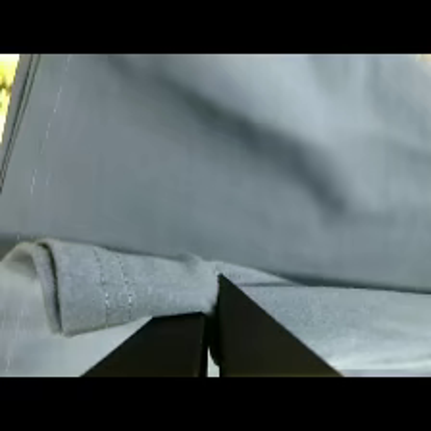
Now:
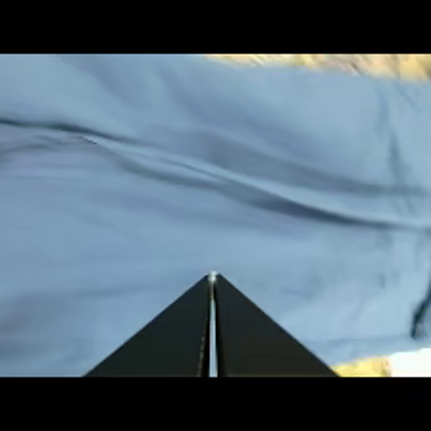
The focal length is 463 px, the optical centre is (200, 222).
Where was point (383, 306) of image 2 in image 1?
out of view
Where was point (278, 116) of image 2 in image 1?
out of view
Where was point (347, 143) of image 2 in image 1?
out of view
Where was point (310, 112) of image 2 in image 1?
out of view
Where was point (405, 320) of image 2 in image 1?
out of view
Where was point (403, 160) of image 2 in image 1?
out of view
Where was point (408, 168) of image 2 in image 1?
out of view
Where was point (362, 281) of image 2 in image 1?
out of view
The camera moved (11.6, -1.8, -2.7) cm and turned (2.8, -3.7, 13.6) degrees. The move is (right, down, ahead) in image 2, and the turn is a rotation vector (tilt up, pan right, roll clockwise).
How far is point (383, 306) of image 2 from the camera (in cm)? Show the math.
Same point in image 1: out of view, so can't triangulate
Depth ≈ 38.4 cm
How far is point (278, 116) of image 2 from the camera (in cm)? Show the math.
Same point in image 1: out of view, so can't triangulate
Depth ≈ 30.5 cm
